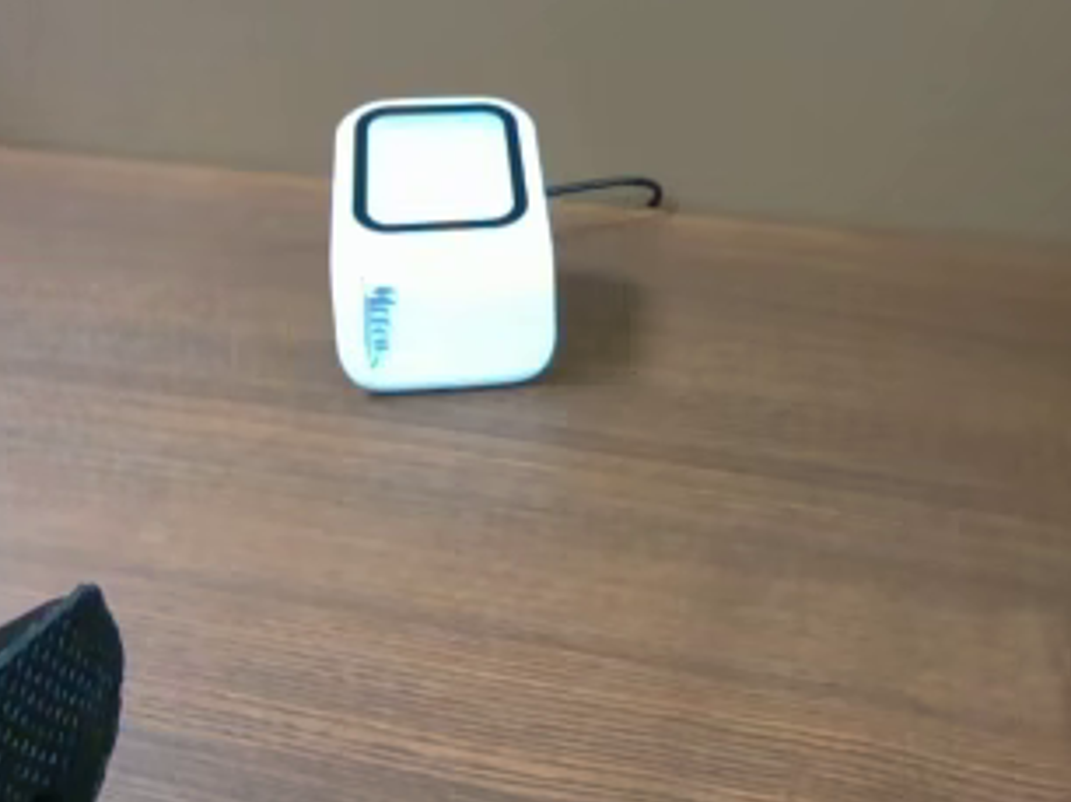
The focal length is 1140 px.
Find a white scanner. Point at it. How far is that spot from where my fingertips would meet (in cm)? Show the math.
Where the fingertips would meet: pixel (665, 656), depth: about 9.5 cm
White scanner: pixel (442, 239), depth: about 45.9 cm
Ahead = object depth - fingertip depth = 45.9 - 9.5 = 36.4 cm
Right of the fingertips: about -9.1 cm
Down from the fingertips: about -3.4 cm
Distance = sqrt(ahead^2 + right^2 + down^2) = sqrt(36.4^2 + (-9.1)^2 + (-3.4)^2) = 37.7 cm
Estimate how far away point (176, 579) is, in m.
0.367
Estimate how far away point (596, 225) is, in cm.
62.7
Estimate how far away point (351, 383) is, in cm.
47.6
